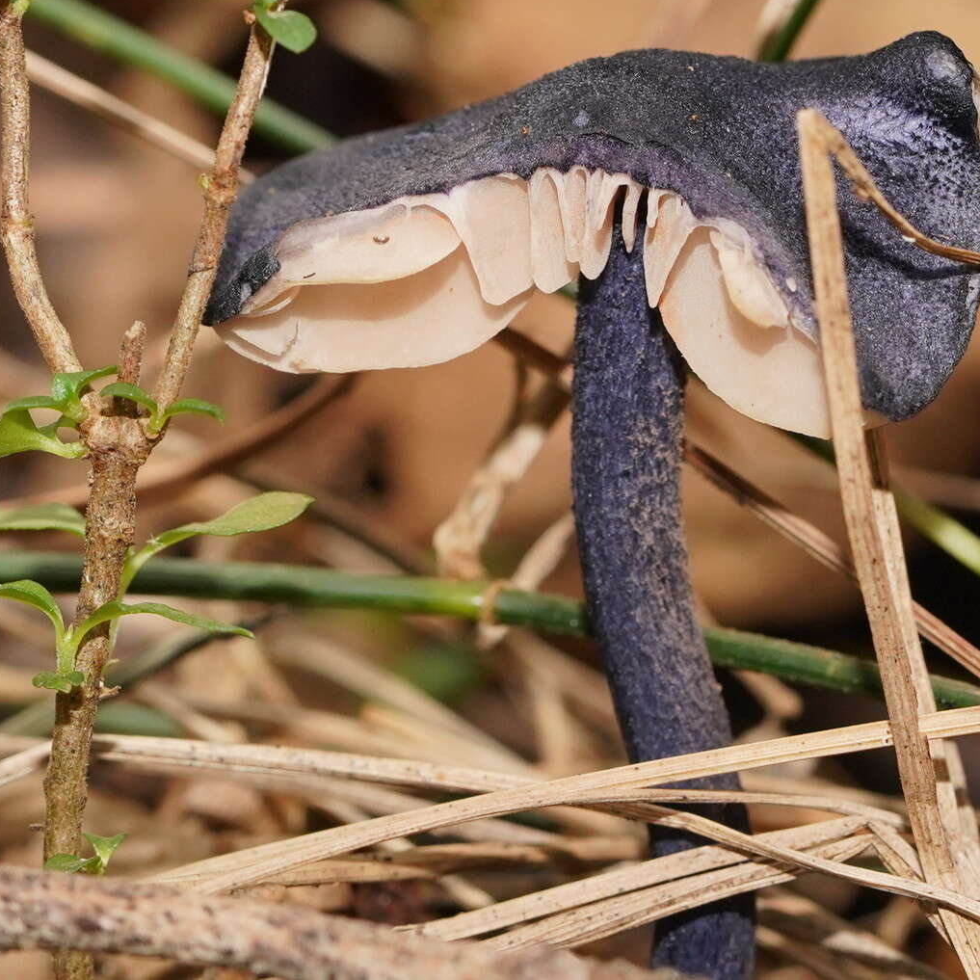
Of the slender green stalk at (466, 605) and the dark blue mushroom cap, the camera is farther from the slender green stalk.
